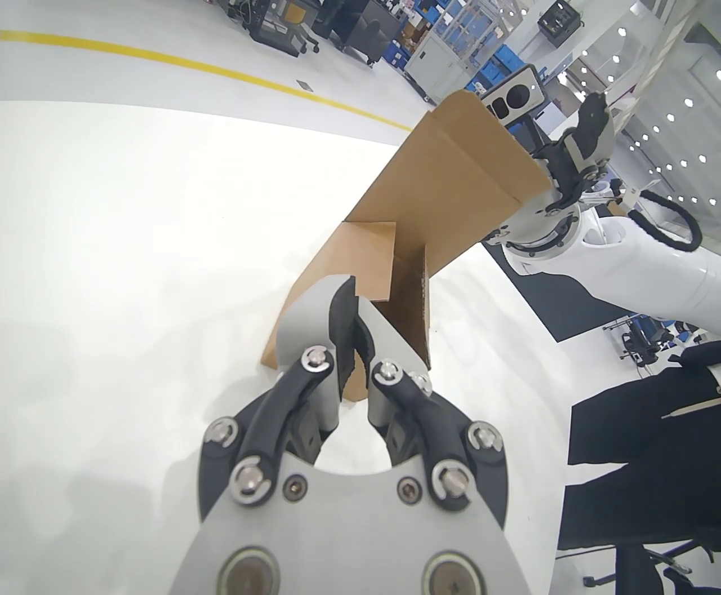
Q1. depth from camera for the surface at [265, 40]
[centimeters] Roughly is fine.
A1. Around 214 centimeters.

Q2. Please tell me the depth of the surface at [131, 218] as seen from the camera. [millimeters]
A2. I'd estimate 190 millimeters.

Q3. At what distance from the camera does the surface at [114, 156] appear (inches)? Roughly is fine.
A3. Depth: 8 inches.

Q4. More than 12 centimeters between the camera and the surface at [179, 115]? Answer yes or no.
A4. Yes

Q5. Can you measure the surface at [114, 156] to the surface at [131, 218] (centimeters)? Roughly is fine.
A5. 7 centimeters

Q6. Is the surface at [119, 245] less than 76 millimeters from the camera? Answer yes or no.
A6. No

